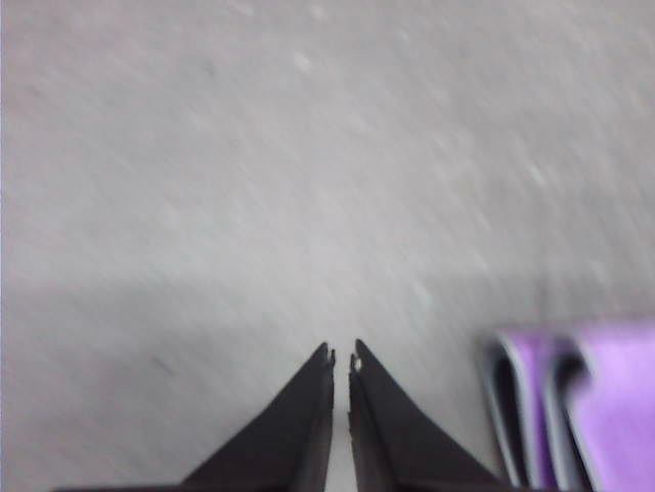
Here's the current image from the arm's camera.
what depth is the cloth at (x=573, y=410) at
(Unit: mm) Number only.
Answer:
231
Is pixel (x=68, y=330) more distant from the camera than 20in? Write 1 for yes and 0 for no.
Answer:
0
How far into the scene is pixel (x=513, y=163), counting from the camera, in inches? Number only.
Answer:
14.4
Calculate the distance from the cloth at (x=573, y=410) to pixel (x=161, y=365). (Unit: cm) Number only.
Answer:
21.3
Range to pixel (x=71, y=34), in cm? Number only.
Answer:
39.0
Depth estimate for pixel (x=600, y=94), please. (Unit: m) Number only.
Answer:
0.426
